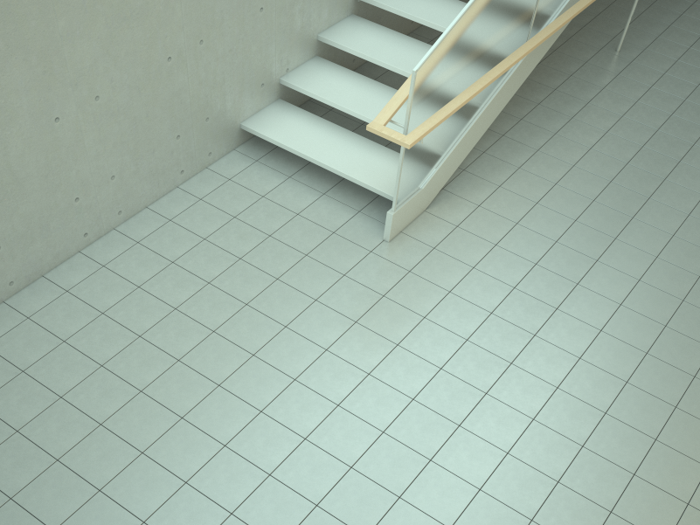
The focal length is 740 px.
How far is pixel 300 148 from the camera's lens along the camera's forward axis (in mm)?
6064

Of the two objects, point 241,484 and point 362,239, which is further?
point 362,239

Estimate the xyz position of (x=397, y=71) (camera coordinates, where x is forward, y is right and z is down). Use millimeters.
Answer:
(6428, 353, -1388)

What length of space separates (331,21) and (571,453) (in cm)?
417

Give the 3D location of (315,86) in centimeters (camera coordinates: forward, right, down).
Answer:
(644, -28, -129)

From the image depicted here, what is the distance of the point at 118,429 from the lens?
408 cm

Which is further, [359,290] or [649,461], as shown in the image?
[359,290]

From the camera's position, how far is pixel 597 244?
18.9 ft

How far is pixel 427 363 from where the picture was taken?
4.67 m

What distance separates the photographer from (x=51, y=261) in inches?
199

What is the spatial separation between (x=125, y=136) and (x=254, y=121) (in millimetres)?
1287

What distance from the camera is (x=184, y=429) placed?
4118mm

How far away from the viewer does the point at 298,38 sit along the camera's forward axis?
6.52 metres

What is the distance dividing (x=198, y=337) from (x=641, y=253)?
323 cm

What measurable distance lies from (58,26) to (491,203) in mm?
3138

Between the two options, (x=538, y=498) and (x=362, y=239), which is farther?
(x=362, y=239)

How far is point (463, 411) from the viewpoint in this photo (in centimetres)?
439

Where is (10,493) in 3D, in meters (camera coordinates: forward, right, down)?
(3.69, -1.79, 1.17)

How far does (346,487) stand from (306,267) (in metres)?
1.83

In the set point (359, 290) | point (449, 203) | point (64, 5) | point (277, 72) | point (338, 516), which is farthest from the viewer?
point (277, 72)

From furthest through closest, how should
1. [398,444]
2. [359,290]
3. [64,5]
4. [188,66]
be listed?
[188,66], [359,290], [64,5], [398,444]

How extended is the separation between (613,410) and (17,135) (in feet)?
12.5

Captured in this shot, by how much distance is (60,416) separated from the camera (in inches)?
162
